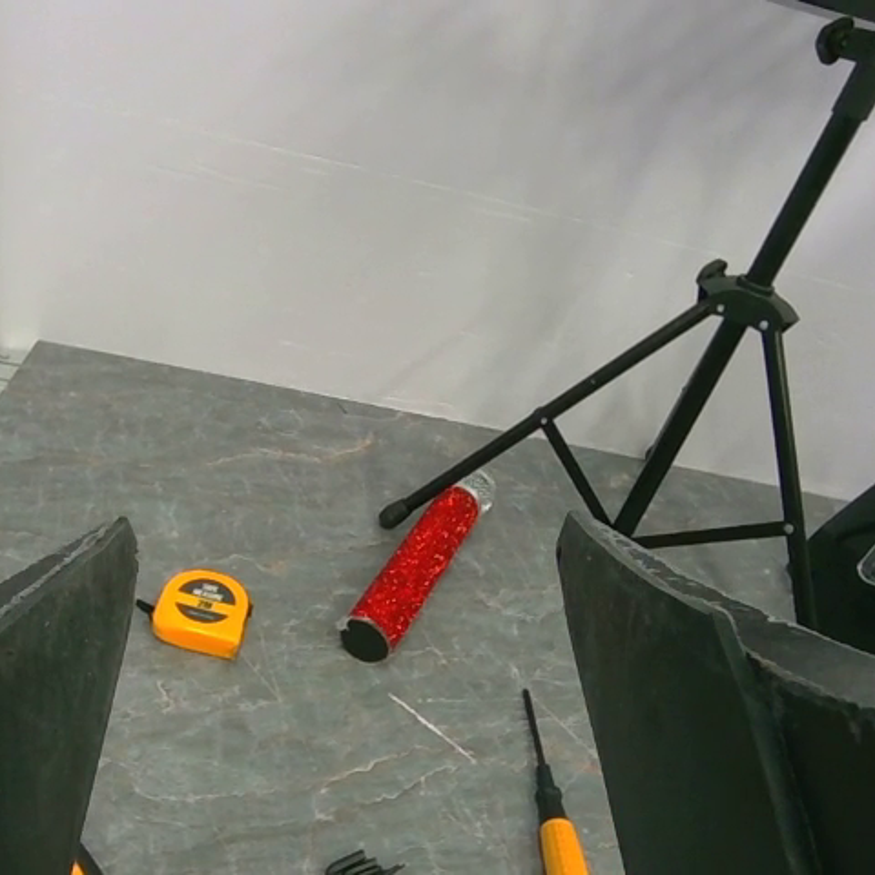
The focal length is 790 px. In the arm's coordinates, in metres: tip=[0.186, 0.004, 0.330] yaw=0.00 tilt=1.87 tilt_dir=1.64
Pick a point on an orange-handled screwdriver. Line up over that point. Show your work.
Orange-handled screwdriver: at (558, 833)
Going straight down, the gripper lands: below the image
Gap right in the image ≈ 0.189 m
Gap up in the image ≈ 0.141 m
Image right, in the arm's axes = (cos(yaw), sin(yaw)) = (cos(0.00), sin(0.00)) = (1.000, 0.000)
Image up, in the arm's axes = (-sin(yaw), cos(yaw)) = (0.000, 1.000)
Move = gap right × image right + gap up × image up = 0.189 × (1.000, 0.000) + 0.141 × (0.000, 1.000) = (0.189, 0.141) m
New position = tip + move = (0.186, 0.004) + (0.189, 0.141) = (0.375, 0.145) m
Length of the move = √(0.189² + 0.141²) = 0.236 m
Lined up to begin with (within 0.02 m)? 0.236 ≥ 0.02, so no
